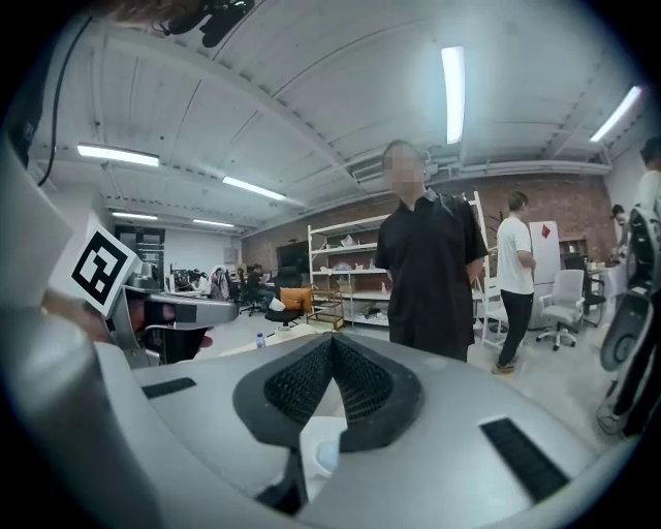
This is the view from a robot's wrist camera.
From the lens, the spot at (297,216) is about 428 cm away.
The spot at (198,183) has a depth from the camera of 221 cm.
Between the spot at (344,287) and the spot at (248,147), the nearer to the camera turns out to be the spot at (248,147).
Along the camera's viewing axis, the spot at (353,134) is 184 cm out.
